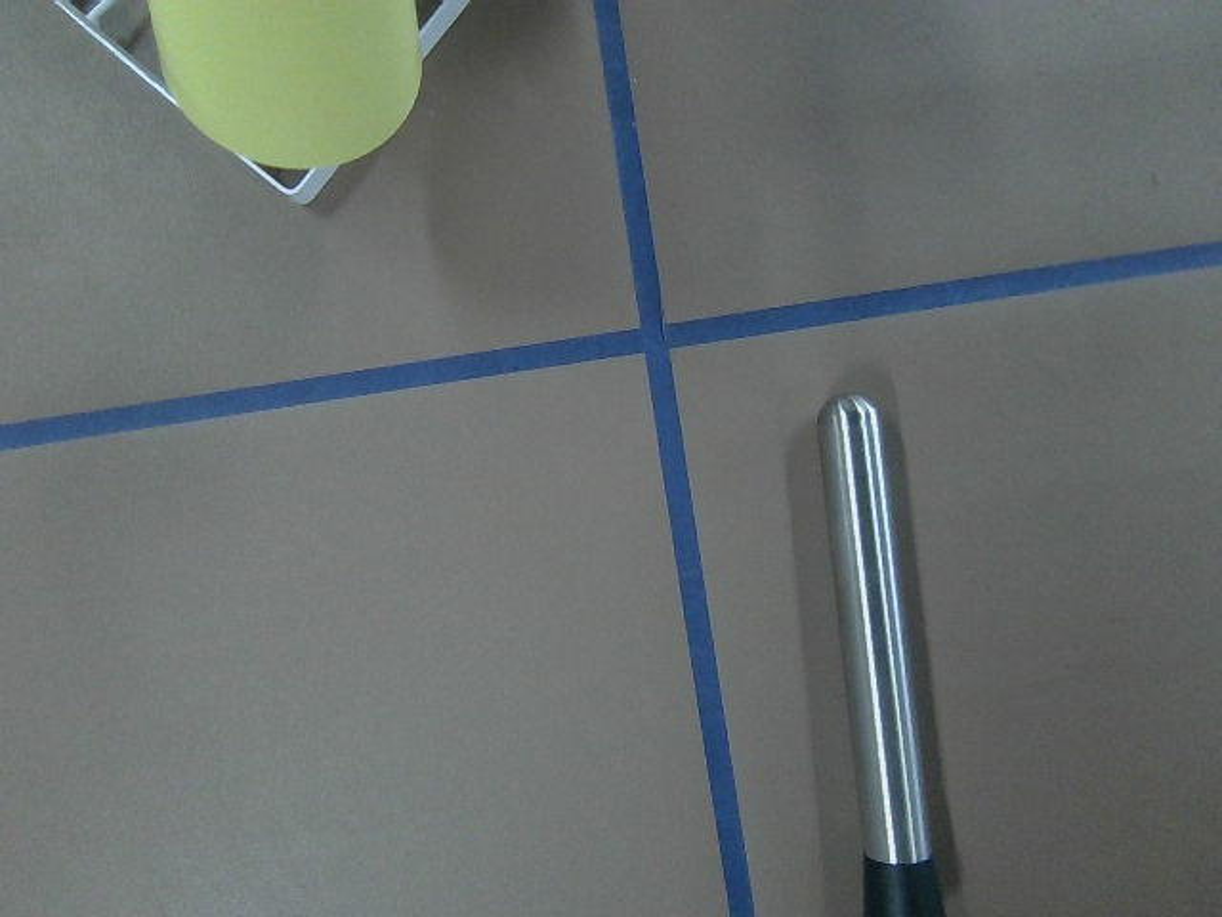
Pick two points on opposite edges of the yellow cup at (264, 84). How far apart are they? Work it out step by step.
Real span: about 6.9 cm
Edges: (168, 84), (419, 84)
Span in pixels = 419 - 168 = 251 px
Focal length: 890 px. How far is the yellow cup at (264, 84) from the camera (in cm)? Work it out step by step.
Distance = focal length * real span / span in pixels = 890 * 6.9 / 251 = 24.5 cm
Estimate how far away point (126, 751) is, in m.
0.350
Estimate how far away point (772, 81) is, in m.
0.349
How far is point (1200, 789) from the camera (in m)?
0.351
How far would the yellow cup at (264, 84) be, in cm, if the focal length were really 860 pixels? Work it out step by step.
Distance = focal length * real span / span in pixels = 860 * 6.9 / 251 = 23.6 cm
